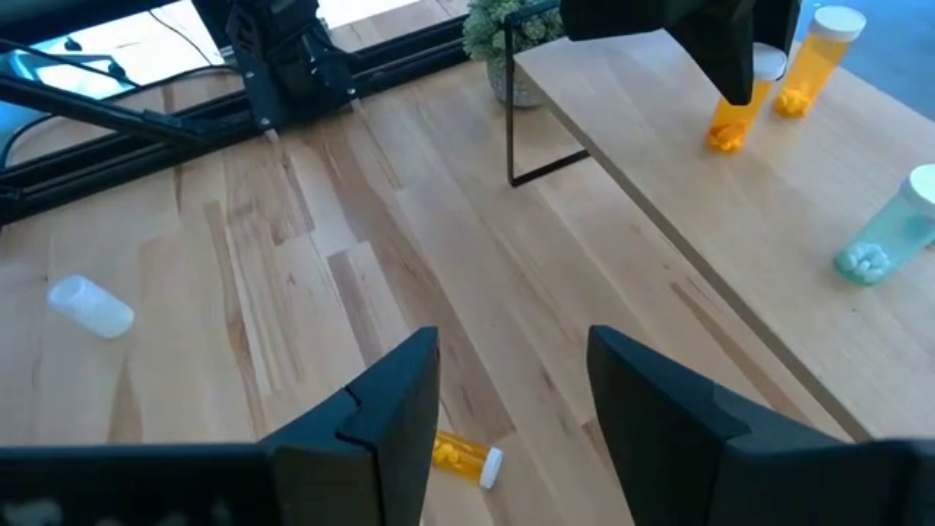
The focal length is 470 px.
If this camera image were flipped horizontally once, which side of the white bottle at pixel (79, 298) would the orange medicine bottle at pixel (836, 28) be on: right or left? Return JSON. Answer: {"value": "left"}
If things can only be pushed leftward in the camera's view, which of the white bottle at pixel (79, 298) or the orange medicine bottle at pixel (836, 28) should be pushed to widen the gap between them? Return JSON. Answer: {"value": "the white bottle"}
If the white bottle at pixel (79, 298) and the orange medicine bottle at pixel (836, 28) were lined up directly in front of the lens without changing how far each is from it, which would be at least partly hidden, the white bottle at pixel (79, 298) or the orange medicine bottle at pixel (836, 28)? Return JSON. Answer: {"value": "the white bottle"}
If the white bottle at pixel (79, 298) gets picked up only if it is not closer to the camera than the orange medicine bottle at pixel (836, 28), does the white bottle at pixel (79, 298) get picked up? Return JSON. Answer: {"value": "yes"}
